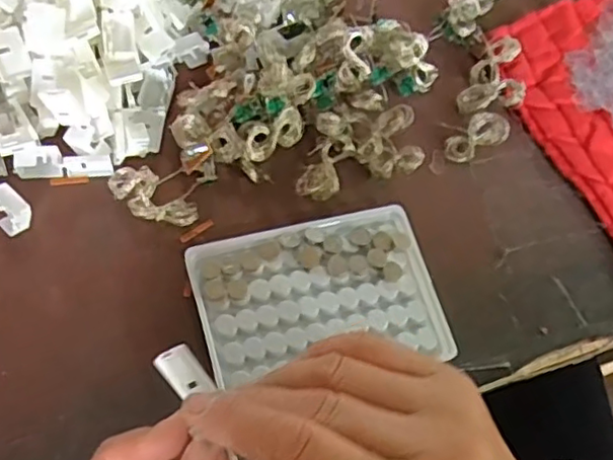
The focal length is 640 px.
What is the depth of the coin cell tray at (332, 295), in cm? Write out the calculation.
Edges: (202, 330), (433, 283)
Actual size ≈ 13.0 cm
Size in pixels = sqrt((433 - 202)^2 + (330 - 283)^2) = 236 px
Distance = focal length * actual size / size in pixels = 640 * 13.0 / 236 = 35.3 cm
